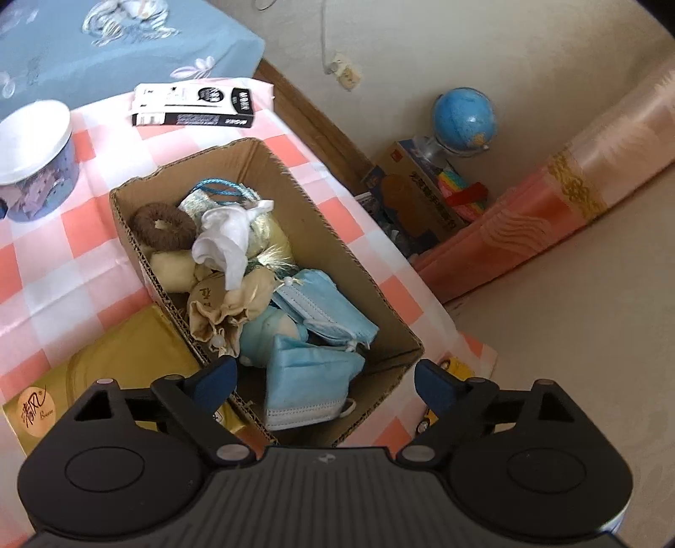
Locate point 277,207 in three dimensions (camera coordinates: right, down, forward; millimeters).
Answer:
(-44, -71, 266)

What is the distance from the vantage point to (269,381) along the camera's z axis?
180 mm

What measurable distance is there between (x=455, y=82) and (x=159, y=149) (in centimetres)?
97.4

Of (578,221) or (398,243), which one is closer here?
(578,221)

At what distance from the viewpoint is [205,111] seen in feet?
0.993

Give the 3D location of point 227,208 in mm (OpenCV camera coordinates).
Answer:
(-73, -58, 214)

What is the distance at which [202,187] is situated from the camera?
9.52 inches

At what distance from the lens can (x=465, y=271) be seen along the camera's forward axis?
28.80 inches

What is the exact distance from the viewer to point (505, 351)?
0.397 meters

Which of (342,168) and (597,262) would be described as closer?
(597,262)

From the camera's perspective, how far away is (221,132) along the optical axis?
32.6 cm

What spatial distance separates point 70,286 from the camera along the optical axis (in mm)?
190

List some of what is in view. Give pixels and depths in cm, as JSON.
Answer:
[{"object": "cardboard box", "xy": [405, 337], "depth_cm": 24.0}]

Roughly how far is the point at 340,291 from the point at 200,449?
0.686ft

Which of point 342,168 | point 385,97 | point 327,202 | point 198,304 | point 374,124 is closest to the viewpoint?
point 198,304

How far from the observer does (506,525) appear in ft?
0.108

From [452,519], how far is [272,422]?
0.156 meters

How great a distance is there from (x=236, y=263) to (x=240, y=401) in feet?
0.265
